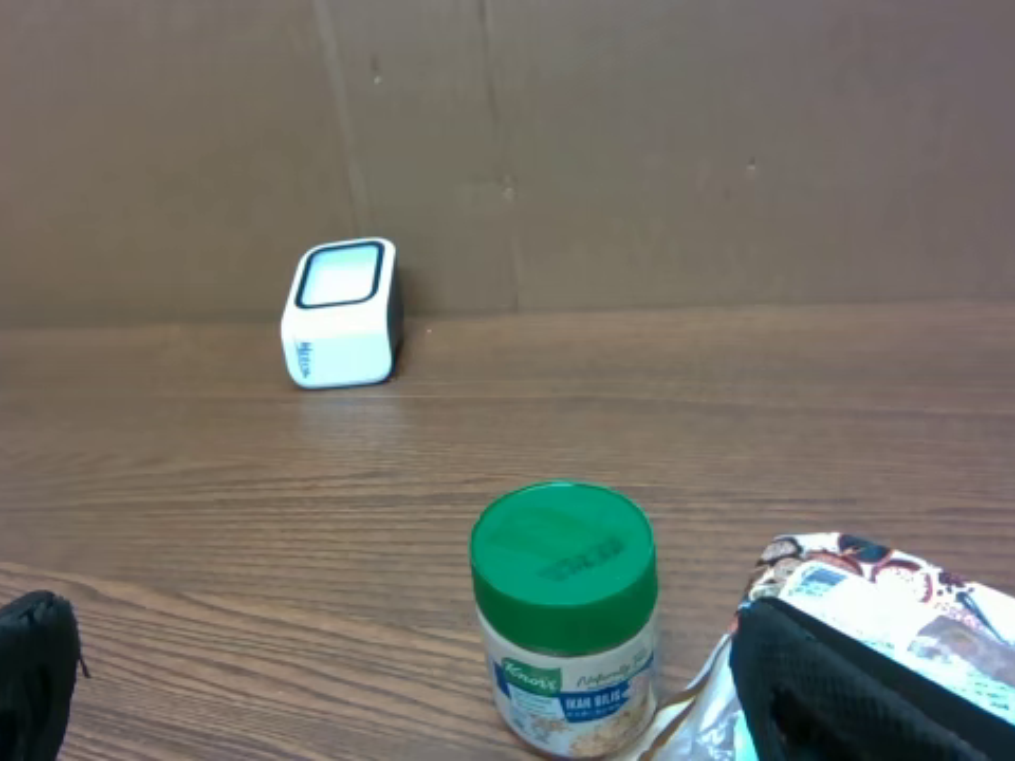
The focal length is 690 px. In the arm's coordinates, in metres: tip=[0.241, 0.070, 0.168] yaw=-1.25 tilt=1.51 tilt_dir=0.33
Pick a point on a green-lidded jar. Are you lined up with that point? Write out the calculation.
Green-lidded jar: at (565, 620)
Going straight down, the gripper lands: below the picture
Gap right in the picture ≈ 0.033 m
Gap up in the picture ≈ 0.092 m
Picture right, in the arm's axes = (cos(yaw), sin(yaw)) = (cos(-1.25), sin(-1.25)) = (0.315, -0.949)
Picture up, in the arm's axes = (-sin(yaw), cos(yaw)) = (0.949, 0.315)
Move = gap right × picture right + gap up × picture up = 0.033 × (0.315, -0.949) + 0.092 × (0.949, 0.315) = (0.098, -0.002) m
New position = tip + move = (0.241, 0.070) + (0.098, -0.002) = (0.339, 0.068) m
Length of the move = √(0.098² + (-0.002)²) = 0.098 m
Lined up (within 0.02 m)? 0.098 ≥ 0.02, so no
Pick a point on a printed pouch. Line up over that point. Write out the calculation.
Printed pouch: at (925, 616)
Going straight down, the gripper lands: below the picture
Gap right in the picture ≈ 0.164 m
Gap up in the picture ≈ 0.112 m
Picture right, in the arm's axes = (cos(yaw), sin(yaw)) = (cos(-1.25), sin(-1.25)) = (0.315, -0.949)
Picture up, in the arm's axes = (-sin(yaw), cos(yaw)) = (0.949, 0.315)
Move = gap right × picture right + gap up × picture up = 0.164 × (0.315, -0.949) + 0.112 × (0.949, 0.315) = (0.158, -0.120) m
New position = tip + move = (0.241, 0.070) + (0.158, -0.120) = (0.399, -0.050) m
Length of the move = √(0.158² + (-0.120)²) = 0.198 m
Lined up already (within 0.02 m)? 0.198 ≥ 0.02, so no
